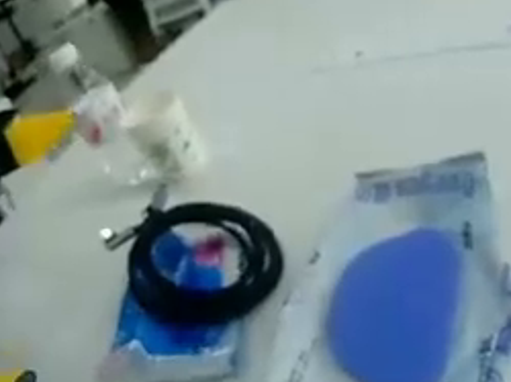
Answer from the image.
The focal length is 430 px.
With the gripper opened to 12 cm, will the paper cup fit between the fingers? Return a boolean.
true
